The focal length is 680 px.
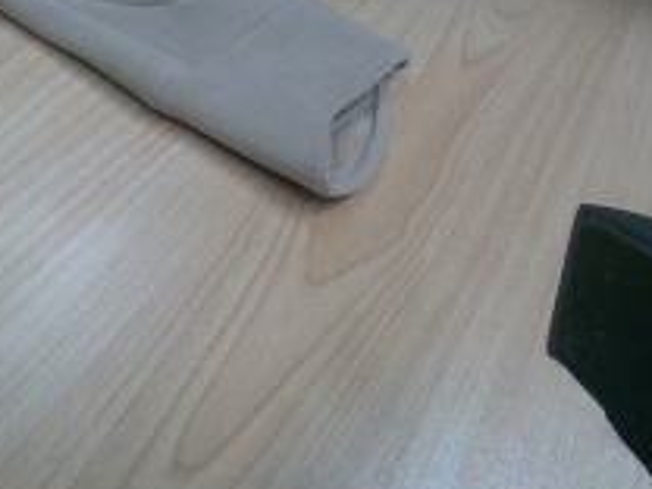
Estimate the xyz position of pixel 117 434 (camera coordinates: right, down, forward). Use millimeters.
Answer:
(-42, 38, 132)

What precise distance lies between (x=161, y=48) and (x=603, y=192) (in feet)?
0.481

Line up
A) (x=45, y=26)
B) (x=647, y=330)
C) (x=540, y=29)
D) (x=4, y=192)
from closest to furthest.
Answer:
1. (x=647, y=330)
2. (x=4, y=192)
3. (x=45, y=26)
4. (x=540, y=29)

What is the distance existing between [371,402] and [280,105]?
98mm

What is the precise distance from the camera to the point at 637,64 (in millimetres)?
293

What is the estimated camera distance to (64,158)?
174mm

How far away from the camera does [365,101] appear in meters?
0.227

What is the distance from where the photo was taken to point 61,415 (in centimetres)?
13.1

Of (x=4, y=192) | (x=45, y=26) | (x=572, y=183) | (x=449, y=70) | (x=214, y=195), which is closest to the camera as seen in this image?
(x=4, y=192)

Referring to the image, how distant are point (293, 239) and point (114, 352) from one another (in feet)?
0.188

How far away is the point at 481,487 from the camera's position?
152mm

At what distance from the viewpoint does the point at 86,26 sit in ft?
0.681

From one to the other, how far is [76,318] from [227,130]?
0.242 feet

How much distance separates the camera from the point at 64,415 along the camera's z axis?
13.1 centimetres

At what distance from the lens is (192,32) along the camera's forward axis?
0.737ft

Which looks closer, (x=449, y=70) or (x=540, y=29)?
(x=449, y=70)

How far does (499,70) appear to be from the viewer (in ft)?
0.867

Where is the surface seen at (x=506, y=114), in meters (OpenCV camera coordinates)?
(0.060, -0.045, 0.246)

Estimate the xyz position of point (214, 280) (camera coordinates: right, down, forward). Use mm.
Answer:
(-27, 9, 164)

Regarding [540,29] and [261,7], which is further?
[540,29]

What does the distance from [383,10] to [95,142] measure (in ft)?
0.455

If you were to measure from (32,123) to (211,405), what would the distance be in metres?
0.096

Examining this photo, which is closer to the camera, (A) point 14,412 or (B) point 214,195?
(A) point 14,412
